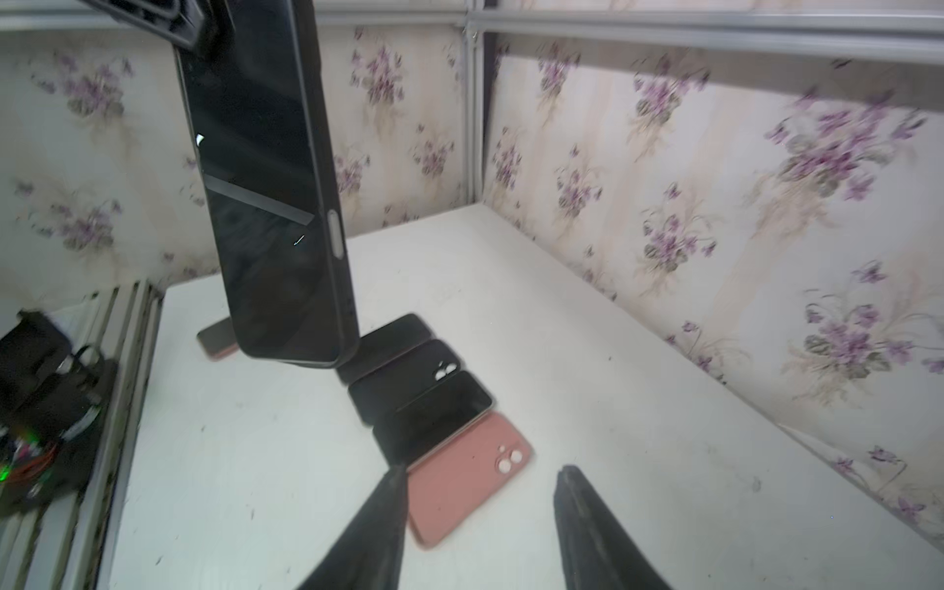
(1) Which side of the frame should the arm head for if it wants to avoid the bare phone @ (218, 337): left or right?
A: left
B: right
Solution: B
(2) Which half of the photo should I crop off to keep the bare phone, left or right?
A: right
B: left
Solution: A
